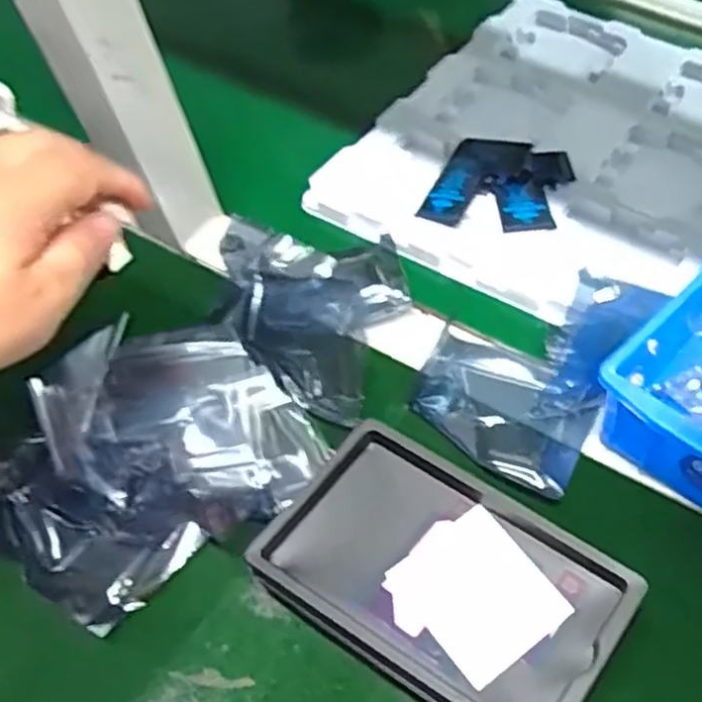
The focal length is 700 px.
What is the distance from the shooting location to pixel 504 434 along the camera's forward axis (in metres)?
0.392

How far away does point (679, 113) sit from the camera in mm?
563

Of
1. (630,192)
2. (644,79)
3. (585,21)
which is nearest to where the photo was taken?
(630,192)

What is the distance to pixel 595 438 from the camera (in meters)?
0.380

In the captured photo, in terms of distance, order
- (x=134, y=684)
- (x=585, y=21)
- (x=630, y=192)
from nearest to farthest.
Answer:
(x=134, y=684)
(x=630, y=192)
(x=585, y=21)

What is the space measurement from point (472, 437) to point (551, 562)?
0.103 m

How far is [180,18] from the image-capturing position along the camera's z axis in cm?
84.9

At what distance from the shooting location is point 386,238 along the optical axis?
0.507 meters

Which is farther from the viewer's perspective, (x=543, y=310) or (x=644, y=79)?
(x=644, y=79)

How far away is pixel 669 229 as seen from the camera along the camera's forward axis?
0.480m

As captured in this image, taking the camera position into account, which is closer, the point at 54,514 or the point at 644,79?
the point at 54,514

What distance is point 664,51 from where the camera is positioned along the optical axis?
23.81 inches

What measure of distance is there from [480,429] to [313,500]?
112mm

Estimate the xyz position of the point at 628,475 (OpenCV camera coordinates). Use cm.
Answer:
(15.6, 6.9, 36.6)

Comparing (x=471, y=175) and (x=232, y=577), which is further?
(x=471, y=175)

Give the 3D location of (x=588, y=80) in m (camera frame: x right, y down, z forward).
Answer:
(0.200, -0.217, 0.593)

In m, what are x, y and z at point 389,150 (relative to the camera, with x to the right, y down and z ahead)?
(0.037, -0.143, 0.564)

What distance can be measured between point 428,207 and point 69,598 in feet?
1.078

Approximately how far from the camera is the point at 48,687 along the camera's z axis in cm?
34.5

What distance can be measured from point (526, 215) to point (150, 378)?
0.261 meters

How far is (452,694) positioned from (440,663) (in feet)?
0.047

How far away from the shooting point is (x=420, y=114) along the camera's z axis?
0.578 m

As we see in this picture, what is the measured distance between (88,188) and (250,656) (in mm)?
216
